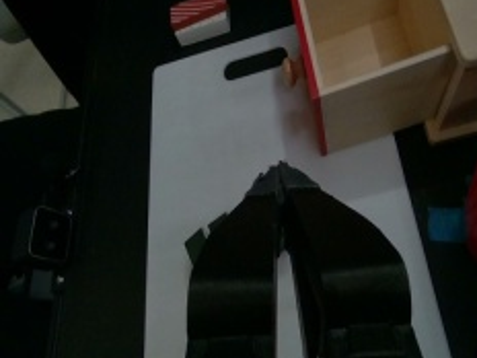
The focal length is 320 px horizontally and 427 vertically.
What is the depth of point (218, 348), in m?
0.071
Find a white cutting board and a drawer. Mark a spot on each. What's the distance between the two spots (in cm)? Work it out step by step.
White cutting board: pixel (212, 134), depth: about 38.8 cm
Drawer: pixel (371, 21), depth: about 38.1 cm
Difference in the image plane: about 21.3 cm
Depth difference = 38.8 - 38.1 = 0.7 cm
Total distance = sqrt(difference in the image plane^2 + depth difference^2) = sqrt(21.3^2 + 0.7^2) = 21.3 cm
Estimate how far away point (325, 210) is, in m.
0.098
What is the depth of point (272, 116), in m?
0.378
